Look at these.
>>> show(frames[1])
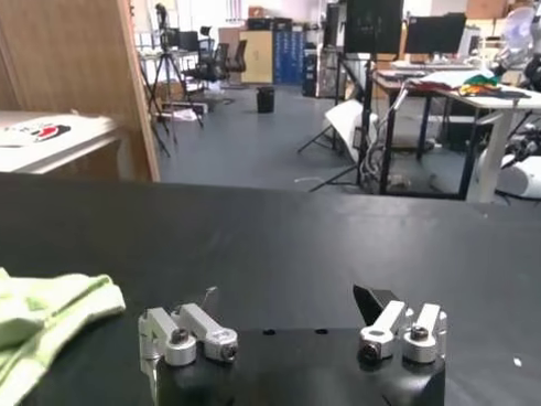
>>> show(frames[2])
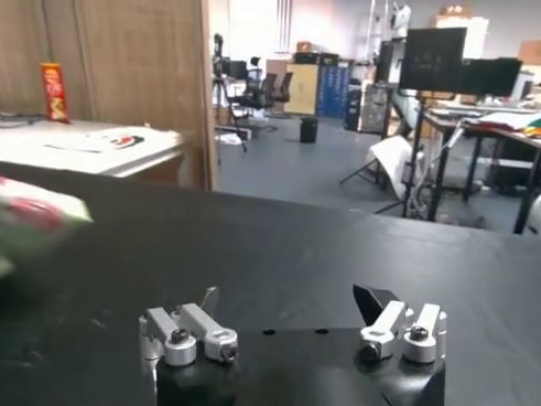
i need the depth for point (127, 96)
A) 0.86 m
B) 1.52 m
B) 1.52 m
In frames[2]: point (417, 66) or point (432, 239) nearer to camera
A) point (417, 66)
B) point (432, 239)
B) point (432, 239)
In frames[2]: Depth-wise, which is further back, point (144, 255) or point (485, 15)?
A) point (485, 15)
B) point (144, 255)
A) point (485, 15)
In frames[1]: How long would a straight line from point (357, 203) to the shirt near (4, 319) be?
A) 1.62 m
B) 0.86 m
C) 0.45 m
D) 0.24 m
C) 0.45 m
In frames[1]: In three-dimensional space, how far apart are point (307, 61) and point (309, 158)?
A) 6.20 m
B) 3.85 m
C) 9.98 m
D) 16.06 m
B) 3.85 m
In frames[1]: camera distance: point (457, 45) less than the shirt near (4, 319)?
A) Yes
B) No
B) No
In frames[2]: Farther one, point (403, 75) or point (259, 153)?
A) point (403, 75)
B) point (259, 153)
B) point (259, 153)
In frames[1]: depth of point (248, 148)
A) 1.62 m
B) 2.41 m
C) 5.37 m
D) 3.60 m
D) 3.60 m
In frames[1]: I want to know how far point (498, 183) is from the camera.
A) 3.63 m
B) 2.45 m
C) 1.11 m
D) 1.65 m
B) 2.45 m
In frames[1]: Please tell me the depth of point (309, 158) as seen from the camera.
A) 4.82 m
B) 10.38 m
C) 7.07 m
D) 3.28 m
D) 3.28 m
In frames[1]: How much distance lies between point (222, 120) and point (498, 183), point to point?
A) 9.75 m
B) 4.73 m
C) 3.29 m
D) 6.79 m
C) 3.29 m
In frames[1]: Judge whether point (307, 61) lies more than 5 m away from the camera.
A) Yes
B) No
A) Yes
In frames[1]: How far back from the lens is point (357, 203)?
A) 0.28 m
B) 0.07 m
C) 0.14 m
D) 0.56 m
D) 0.56 m
